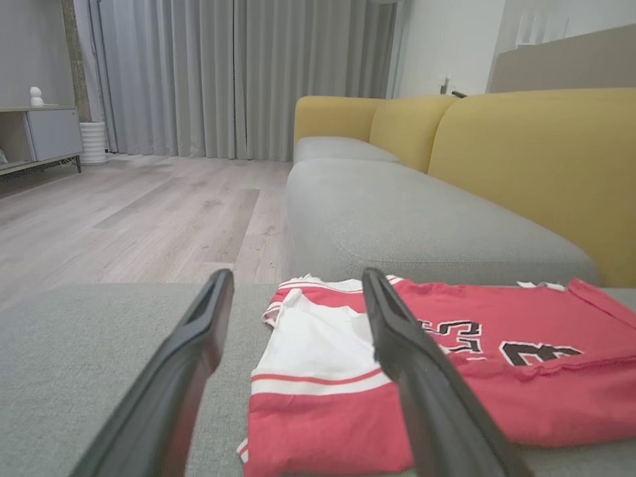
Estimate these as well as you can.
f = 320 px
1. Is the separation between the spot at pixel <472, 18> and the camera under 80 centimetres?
no
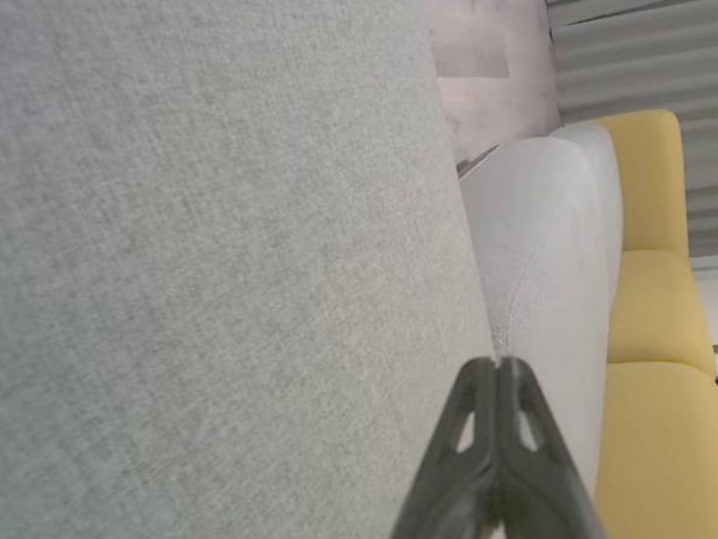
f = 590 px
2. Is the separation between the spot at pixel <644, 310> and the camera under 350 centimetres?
yes
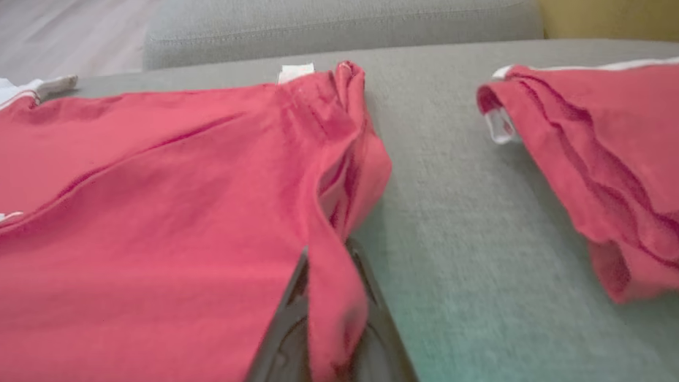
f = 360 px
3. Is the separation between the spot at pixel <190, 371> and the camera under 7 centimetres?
no
